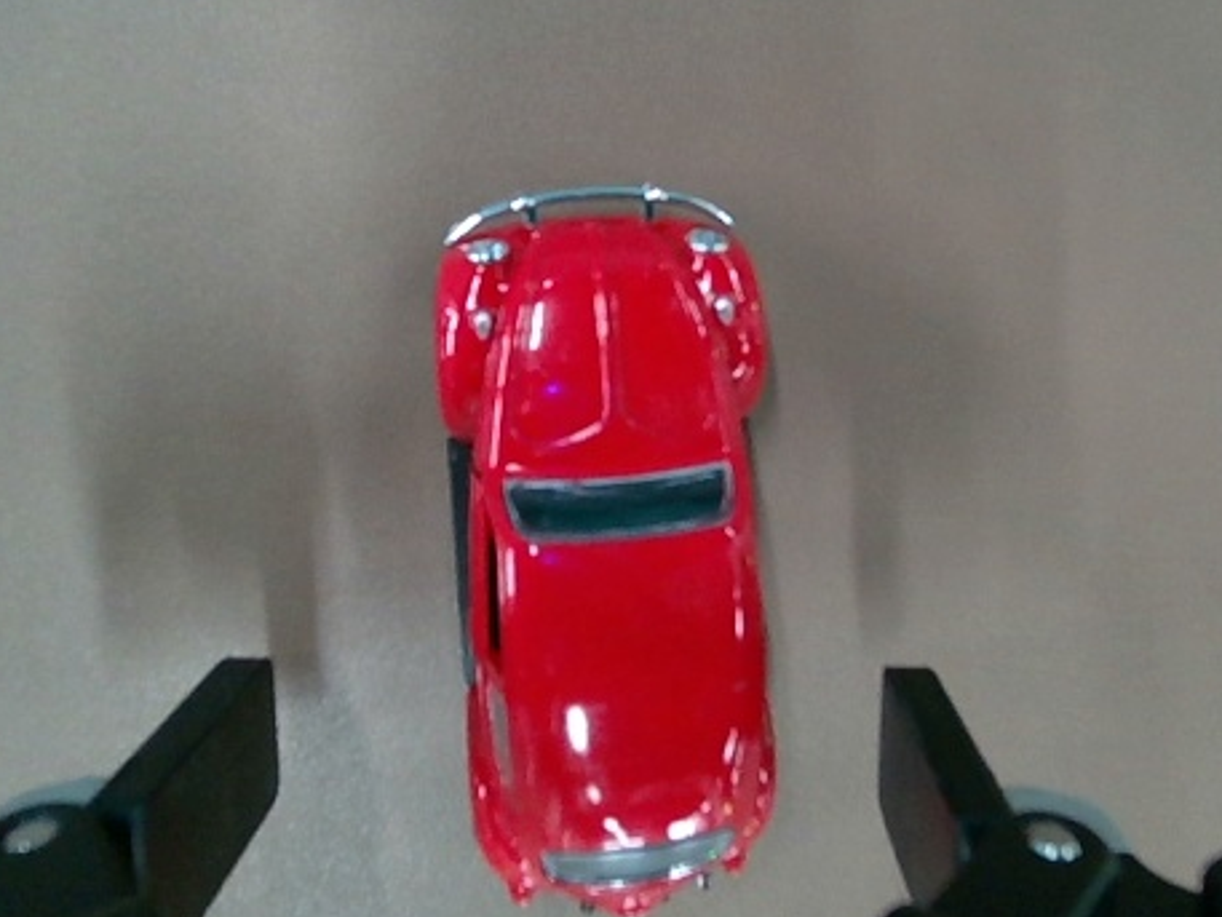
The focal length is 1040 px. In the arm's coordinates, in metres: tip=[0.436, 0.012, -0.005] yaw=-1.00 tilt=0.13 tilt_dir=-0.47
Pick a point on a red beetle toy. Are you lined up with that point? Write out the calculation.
Red beetle toy: pixel (605, 602)
Spot straight below the gripper: (588, 688)
Gap right in the image ≈ 0.000 m
Gap up in the image ≈ 0.025 m
Image right, in the arm's axes = (cos(yaw), sin(yaw)) = (cos(-1.00), sin(-1.00)) = (0.540, -0.841)
Image up, in the arm's axes = (-sin(yaw), cos(yaw)) = (0.841, 0.540)
Move = gap right * image right + gap up * image up = 0.000 * (0.540, -0.841) + 0.025 * (0.841, 0.540) = (0.021, 0.014) m
Goal = tip + move = (0.436, 0.012) + (0.021, 0.014) = (0.457, 0.026) m
Length of the move = sqrt(0.021^2 + 0.014^2) = 0.025 m
Lined up (within 0.02 m)? 0.025 >= 0.02, so no
